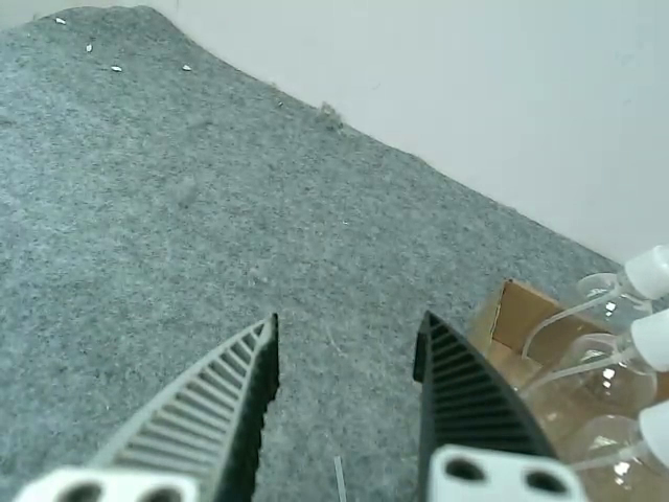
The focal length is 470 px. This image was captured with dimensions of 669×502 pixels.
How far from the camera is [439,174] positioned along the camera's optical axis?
0.52 m

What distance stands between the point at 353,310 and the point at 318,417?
9.3 centimetres

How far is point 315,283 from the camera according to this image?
366mm

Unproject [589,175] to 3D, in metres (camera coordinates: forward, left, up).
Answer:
(0.488, -0.264, 0.082)

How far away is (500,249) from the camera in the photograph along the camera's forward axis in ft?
1.53

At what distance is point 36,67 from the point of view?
42.5cm

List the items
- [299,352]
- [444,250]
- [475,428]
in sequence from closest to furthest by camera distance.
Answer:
[475,428], [299,352], [444,250]

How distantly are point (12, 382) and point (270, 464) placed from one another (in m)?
0.14

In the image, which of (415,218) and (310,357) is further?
(415,218)

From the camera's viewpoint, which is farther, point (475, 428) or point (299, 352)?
point (299, 352)

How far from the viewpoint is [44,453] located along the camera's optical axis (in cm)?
23.3

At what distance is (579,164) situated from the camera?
19.14 inches

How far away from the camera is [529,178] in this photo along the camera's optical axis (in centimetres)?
51.6

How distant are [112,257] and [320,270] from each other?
0.494ft

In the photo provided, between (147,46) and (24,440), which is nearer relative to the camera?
(24,440)

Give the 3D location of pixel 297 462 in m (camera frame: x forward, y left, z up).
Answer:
(0.271, 0.020, -0.119)

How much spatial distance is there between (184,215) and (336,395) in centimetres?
17.9

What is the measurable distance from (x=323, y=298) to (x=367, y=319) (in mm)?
37

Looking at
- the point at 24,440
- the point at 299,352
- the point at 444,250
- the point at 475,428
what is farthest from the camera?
the point at 444,250

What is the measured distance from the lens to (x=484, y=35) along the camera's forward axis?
46.1cm

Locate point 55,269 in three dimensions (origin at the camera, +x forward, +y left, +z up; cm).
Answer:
(30.1, 17.7, -0.9)

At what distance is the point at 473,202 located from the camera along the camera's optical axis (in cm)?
50.3

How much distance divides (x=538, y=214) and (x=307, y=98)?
0.984ft
